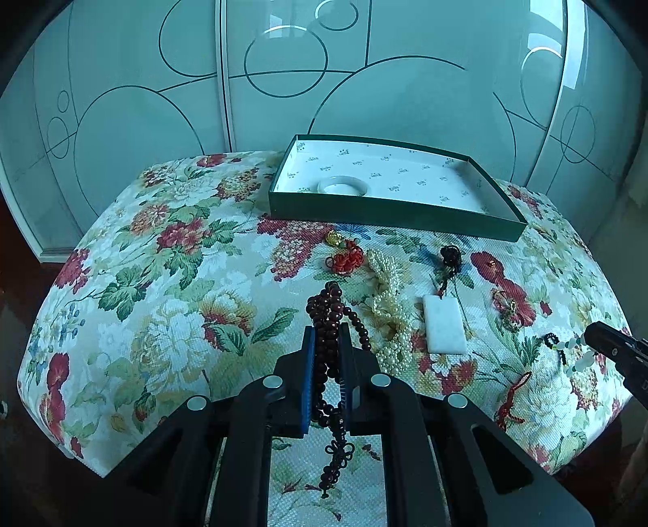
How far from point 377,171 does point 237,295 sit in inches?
11.28

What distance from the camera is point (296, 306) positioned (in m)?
0.20

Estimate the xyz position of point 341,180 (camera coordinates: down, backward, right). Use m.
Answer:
(-0.124, -0.324, 0.019)

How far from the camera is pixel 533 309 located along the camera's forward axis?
0.20 metres

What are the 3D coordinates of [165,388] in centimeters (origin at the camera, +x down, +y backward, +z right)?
(8.7, -14.0, -12.0)

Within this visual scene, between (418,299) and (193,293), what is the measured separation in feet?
0.65

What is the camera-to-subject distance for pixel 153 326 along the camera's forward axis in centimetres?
17.3

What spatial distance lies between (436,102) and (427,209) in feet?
0.98

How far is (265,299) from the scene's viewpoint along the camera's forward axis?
0.20m

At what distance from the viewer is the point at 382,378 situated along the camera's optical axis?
0.08 metres

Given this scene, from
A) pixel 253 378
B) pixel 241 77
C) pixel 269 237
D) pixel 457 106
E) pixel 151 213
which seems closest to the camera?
pixel 253 378

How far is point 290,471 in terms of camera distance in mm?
114

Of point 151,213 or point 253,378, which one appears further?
point 151,213

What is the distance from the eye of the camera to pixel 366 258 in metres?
0.24

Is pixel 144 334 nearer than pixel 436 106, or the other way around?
pixel 144 334

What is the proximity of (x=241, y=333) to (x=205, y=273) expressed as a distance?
78mm

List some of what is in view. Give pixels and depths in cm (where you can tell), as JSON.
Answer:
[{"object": "white bangle", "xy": [344, 185]}, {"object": "pearl necklace", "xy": [388, 308]}, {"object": "white rectangular pendant", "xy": [444, 328], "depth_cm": 18.2}, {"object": "green box", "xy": [388, 211], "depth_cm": 25.3}, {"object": "dark red bead string", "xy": [330, 320]}, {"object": "red knot charm", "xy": [348, 257], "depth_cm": 21.9}]

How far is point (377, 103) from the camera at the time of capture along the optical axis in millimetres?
380
